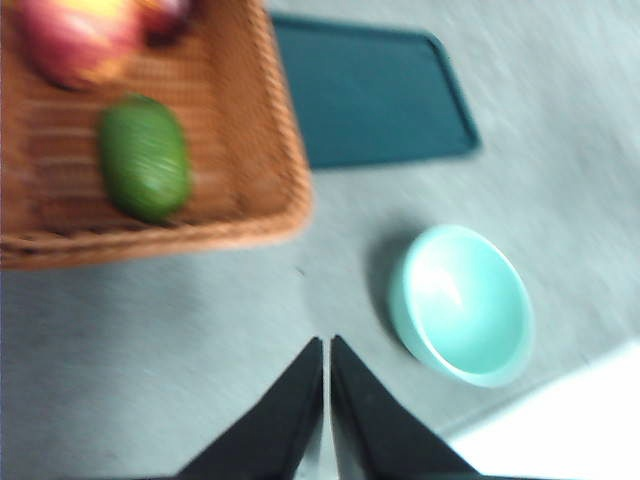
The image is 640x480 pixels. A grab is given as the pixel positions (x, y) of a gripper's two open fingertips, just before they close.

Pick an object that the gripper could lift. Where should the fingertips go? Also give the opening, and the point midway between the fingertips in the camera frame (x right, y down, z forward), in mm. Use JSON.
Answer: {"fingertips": [[413, 394], [460, 310]], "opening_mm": 87, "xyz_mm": [87, 85, 356]}

